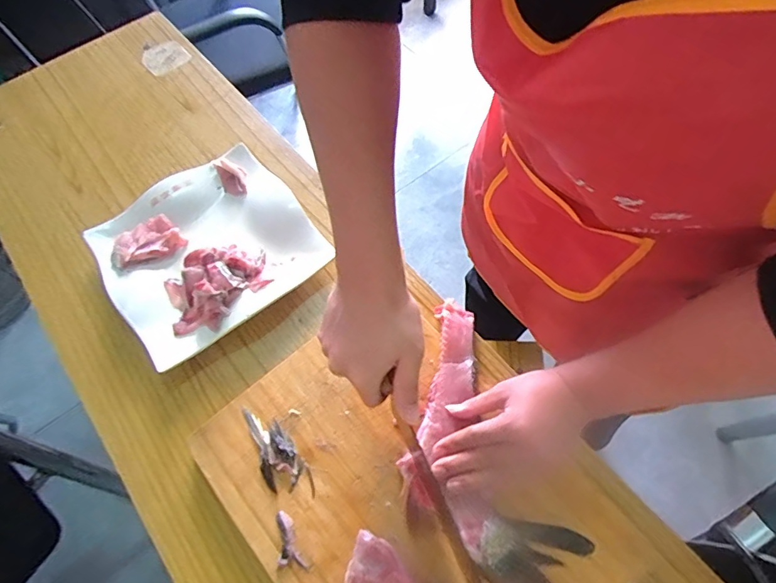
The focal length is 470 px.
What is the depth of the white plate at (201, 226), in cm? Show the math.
Edge pixels: (115, 308), (291, 190)
Real size ≈ 26.7 cm
Size in the image = √((291 - 115)² + (308 - 190)²) = 212 px
Depth = focal length · real size / size in the image = 470 · 26.7 / 212 = 59.2 cm
